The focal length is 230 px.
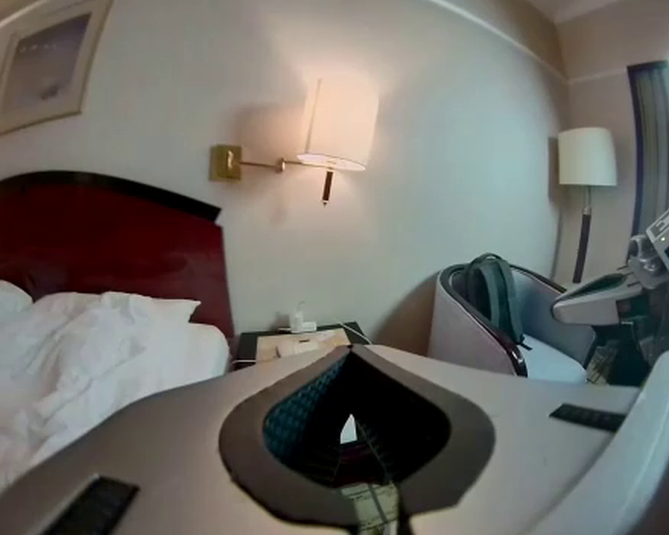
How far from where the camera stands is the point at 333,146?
23.96 inches

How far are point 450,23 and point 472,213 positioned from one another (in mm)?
1087

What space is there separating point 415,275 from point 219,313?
2.979ft

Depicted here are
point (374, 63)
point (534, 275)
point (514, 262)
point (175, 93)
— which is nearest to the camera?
point (175, 93)

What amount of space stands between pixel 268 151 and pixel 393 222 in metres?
0.603

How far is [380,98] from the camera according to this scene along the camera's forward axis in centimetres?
79.8

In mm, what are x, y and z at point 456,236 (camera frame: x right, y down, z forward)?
(644, -150, 1110)

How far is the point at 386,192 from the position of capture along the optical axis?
3.076 ft

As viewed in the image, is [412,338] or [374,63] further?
[412,338]

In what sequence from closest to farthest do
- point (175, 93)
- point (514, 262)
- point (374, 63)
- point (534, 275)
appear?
point (175, 93), point (374, 63), point (534, 275), point (514, 262)

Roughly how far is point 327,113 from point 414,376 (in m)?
0.708

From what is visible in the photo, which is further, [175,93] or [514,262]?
[514,262]

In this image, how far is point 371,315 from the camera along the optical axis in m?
1.113

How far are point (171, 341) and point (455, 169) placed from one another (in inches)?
53.88

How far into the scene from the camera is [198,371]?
0.625 meters

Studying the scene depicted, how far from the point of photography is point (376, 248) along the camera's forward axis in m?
1.008

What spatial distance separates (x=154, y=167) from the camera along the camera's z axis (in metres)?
0.683

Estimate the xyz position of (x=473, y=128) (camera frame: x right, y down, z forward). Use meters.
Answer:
(0.737, -0.713, 0.948)

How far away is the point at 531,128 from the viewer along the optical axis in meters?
1.052

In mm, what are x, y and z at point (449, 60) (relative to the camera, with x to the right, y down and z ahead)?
(587, -1038, 798)

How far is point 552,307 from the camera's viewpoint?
3.026ft

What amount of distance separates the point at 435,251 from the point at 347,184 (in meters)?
0.571

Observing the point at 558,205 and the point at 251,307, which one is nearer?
the point at 251,307
